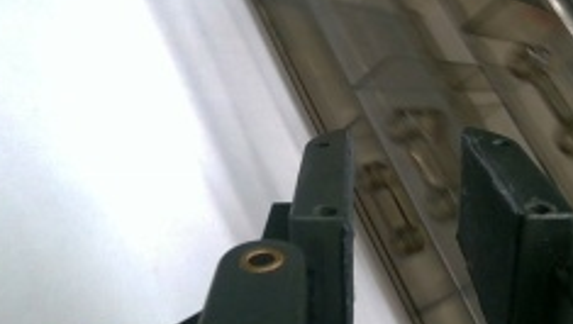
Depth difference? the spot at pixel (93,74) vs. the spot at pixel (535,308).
9.0 cm.

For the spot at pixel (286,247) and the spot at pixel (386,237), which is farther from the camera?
The spot at pixel (386,237).

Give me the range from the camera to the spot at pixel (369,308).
18.1 cm.

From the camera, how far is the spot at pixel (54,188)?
14.1 cm.

